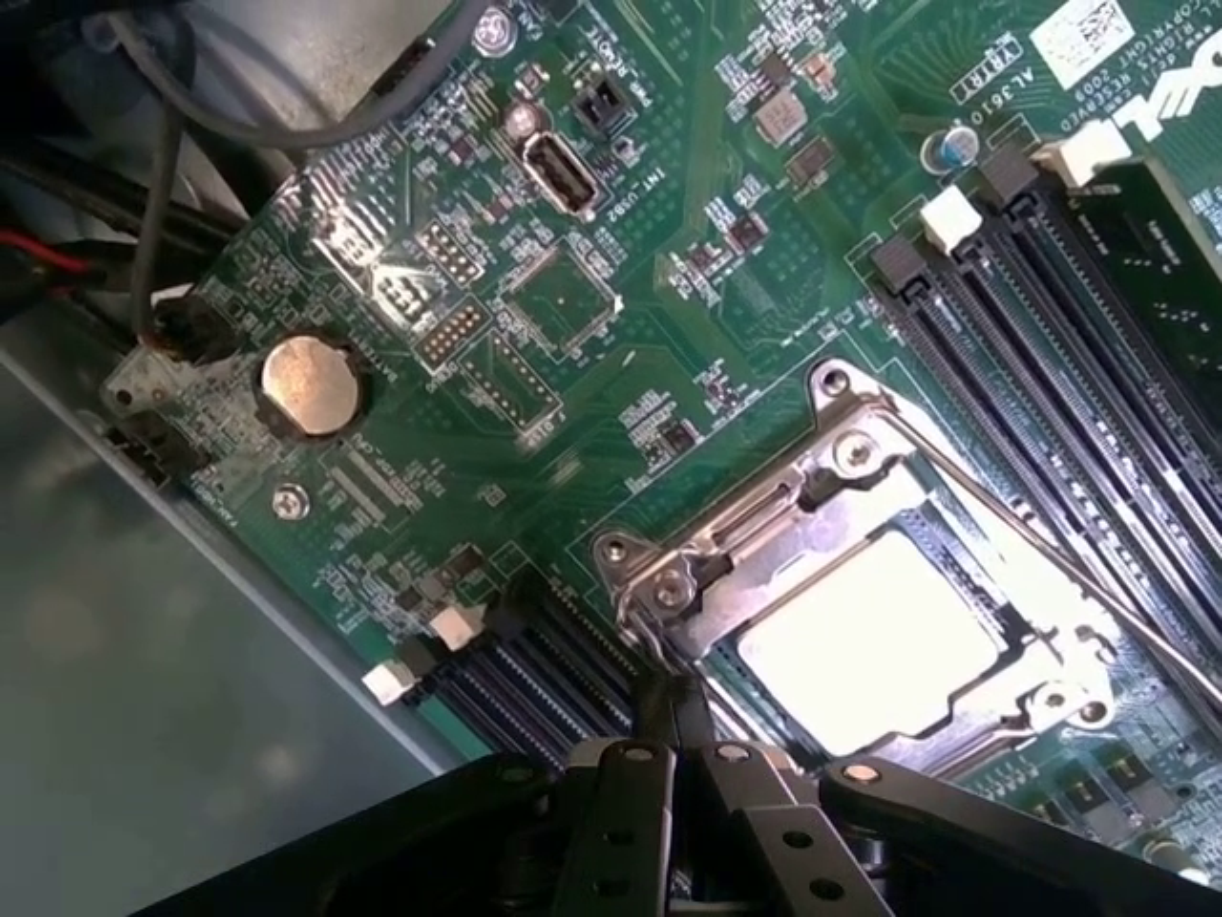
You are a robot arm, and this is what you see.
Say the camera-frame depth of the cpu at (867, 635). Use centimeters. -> approx. 15.3 centimeters
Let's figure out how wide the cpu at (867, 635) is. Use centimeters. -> approx. 4.2 centimeters
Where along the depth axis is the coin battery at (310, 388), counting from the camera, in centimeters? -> approx. 14.8 centimeters
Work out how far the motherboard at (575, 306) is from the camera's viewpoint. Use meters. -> approx. 0.145 meters
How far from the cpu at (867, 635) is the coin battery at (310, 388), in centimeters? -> approx. 12.3 centimeters
